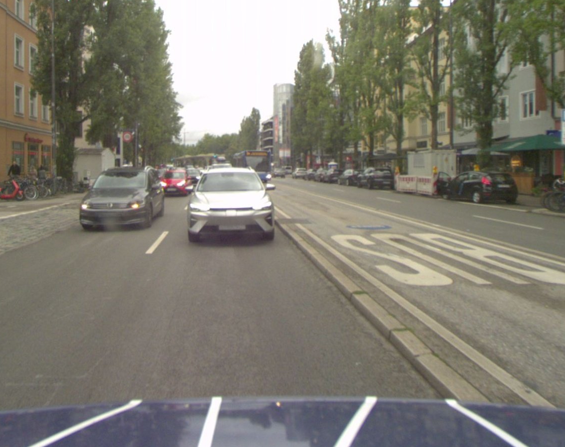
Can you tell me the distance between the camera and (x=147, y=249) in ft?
30.3

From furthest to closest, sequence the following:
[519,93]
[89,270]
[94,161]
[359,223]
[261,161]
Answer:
1. [261,161]
2. [519,93]
3. [94,161]
4. [359,223]
5. [89,270]

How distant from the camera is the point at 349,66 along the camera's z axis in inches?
1980

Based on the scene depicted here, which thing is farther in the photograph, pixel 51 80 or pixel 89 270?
pixel 51 80

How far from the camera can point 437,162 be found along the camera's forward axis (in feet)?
85.1

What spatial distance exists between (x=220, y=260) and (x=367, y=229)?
4469 mm

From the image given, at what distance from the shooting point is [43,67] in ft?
85.0

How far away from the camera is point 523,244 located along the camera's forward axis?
34.4 ft

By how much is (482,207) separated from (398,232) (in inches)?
425

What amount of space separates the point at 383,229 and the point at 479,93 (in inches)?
836

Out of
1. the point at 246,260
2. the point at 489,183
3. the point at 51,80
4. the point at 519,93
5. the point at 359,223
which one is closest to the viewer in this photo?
the point at 246,260

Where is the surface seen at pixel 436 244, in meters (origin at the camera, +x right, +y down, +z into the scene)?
(2.83, 0.36, 9.30)

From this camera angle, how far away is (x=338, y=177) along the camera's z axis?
150 feet

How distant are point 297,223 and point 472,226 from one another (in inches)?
189

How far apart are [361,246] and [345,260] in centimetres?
135

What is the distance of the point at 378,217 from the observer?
546 inches

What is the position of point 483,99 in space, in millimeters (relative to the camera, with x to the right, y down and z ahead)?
(11774, -7518, 28694)

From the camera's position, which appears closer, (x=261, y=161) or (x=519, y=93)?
(x=519, y=93)

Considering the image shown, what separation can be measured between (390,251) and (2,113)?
3131cm

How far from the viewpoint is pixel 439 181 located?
25.2 metres

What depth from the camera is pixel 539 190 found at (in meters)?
24.2

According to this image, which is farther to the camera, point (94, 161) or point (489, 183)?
point (94, 161)

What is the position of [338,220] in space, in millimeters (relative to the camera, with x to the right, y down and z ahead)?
(1430, -133, 13026)
